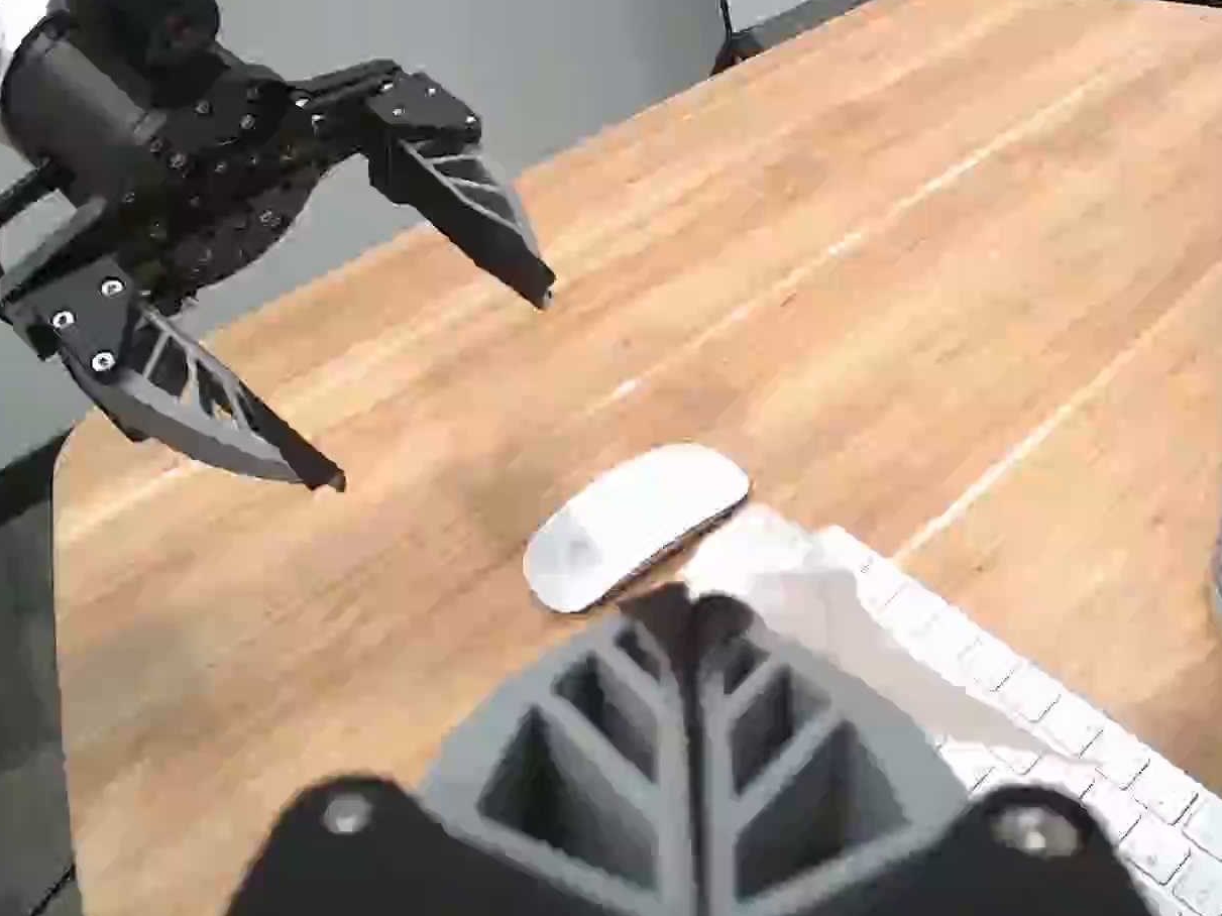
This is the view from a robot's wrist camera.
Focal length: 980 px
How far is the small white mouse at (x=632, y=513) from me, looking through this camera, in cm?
I'd estimate 45.1 cm.

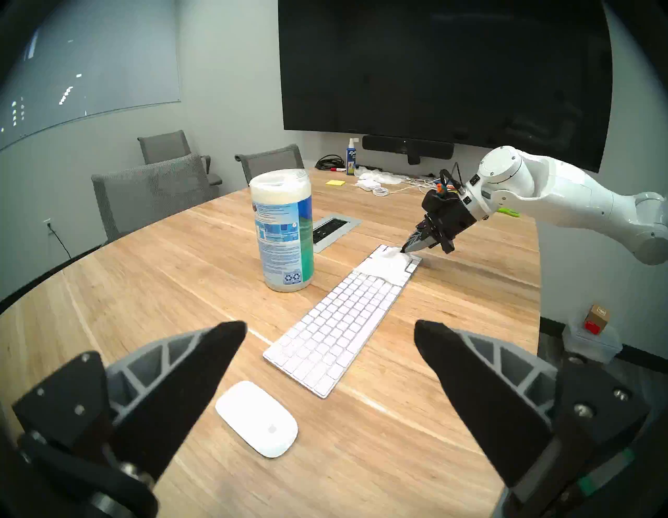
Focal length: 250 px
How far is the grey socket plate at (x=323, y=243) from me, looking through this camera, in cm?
I'd estimate 67.9 cm.

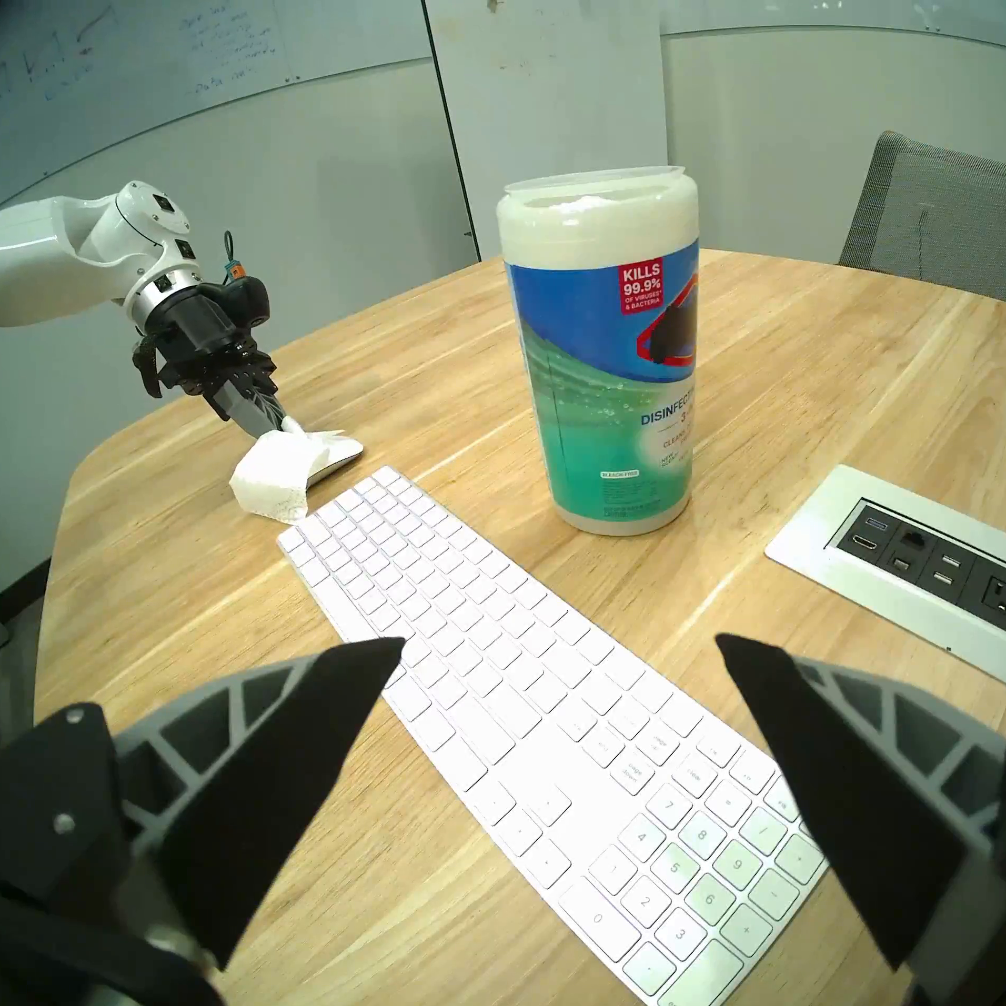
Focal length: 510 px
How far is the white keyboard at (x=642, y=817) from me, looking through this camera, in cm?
I'd estimate 21.8 cm.

